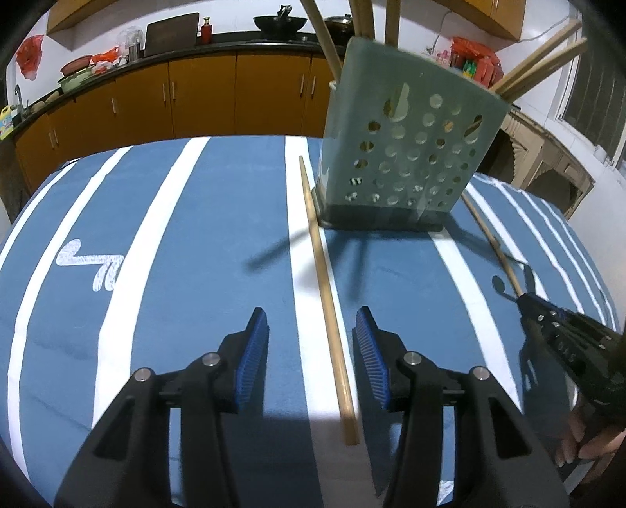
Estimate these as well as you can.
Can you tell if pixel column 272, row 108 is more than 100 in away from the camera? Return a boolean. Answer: False
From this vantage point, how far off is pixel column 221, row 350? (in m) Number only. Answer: 0.084
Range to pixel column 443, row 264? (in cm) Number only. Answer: 18.6
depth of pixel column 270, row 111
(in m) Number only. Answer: 1.126
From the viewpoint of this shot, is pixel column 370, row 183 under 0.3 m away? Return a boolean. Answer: True
